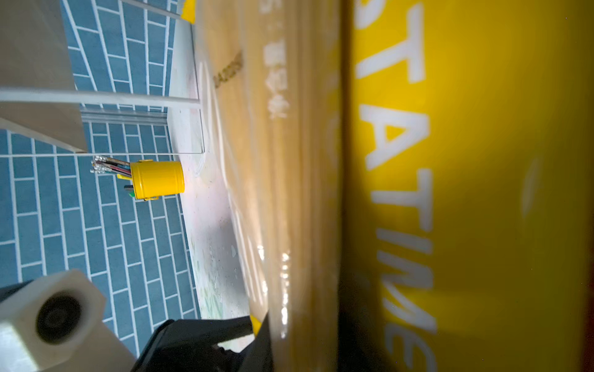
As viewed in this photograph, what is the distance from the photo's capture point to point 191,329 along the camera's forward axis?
138 millimetres

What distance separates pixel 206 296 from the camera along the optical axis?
53.6 cm

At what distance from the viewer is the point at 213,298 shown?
1.539 ft

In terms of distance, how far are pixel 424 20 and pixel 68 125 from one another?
0.35 m

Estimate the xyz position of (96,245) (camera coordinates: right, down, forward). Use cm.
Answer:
(-59.5, 14.9, 61.1)

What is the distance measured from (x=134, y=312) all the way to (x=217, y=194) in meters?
0.56

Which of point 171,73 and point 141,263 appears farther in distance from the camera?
point 141,263

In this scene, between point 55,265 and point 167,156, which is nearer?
point 55,265

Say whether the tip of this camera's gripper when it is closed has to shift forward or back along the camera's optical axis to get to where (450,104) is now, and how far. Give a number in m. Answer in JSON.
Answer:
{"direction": "back", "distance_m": 0.049}

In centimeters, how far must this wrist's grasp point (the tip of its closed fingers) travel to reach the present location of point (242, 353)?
9.4

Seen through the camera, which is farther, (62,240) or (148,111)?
(148,111)

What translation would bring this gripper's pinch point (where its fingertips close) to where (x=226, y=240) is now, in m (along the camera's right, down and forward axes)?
(-0.117, 0.023, 0.242)

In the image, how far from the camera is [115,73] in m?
0.56

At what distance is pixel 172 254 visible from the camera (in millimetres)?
710

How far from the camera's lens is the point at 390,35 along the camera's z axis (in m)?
0.05

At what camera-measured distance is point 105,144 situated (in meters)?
0.68

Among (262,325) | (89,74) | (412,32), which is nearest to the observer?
(412,32)

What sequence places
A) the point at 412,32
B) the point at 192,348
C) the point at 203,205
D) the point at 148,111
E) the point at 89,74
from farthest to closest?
the point at 148,111 → the point at 89,74 → the point at 203,205 → the point at 192,348 → the point at 412,32

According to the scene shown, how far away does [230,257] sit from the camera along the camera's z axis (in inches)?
12.94

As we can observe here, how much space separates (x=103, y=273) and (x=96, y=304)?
694mm

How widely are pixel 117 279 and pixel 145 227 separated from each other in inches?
6.08

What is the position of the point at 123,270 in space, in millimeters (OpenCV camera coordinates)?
(-533, 225, 631)

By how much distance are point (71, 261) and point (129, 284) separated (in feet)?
0.51

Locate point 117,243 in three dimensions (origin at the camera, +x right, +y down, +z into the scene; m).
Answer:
(-0.557, 0.149, 0.638)

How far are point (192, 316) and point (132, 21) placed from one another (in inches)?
30.84

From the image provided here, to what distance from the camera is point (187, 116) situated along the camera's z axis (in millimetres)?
462

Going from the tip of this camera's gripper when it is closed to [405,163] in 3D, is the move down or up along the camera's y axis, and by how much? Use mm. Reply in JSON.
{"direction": "up", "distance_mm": 57}
